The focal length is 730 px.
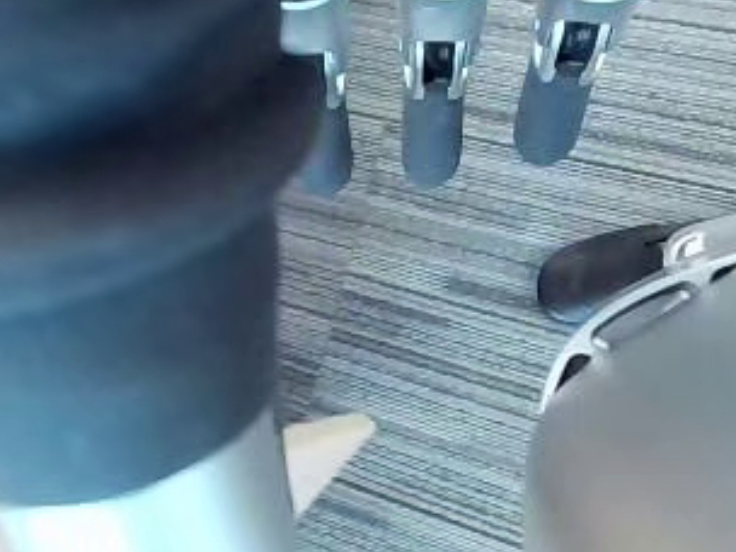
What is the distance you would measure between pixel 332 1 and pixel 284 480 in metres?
0.08

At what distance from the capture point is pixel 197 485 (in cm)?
6.0

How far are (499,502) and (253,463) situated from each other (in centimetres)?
56.0

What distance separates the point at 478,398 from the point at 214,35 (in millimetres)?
574

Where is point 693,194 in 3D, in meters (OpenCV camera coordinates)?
(0.249, -0.061, 0.577)

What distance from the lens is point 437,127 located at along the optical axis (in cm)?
18.9

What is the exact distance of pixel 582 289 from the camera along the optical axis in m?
0.57

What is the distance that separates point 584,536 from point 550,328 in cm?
45.3

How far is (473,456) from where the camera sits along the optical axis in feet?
1.96

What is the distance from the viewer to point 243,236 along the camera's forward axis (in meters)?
0.06

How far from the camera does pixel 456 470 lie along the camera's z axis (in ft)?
1.96

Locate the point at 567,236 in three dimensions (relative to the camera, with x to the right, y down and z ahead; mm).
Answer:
(160, -31, 598)

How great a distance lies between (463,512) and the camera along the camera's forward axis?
0.59 m

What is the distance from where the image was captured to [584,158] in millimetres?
602

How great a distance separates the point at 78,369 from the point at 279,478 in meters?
0.03

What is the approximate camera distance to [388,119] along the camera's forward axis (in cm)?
65.2

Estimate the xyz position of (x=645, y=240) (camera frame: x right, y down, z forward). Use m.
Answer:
(0.212, -0.026, 0.574)
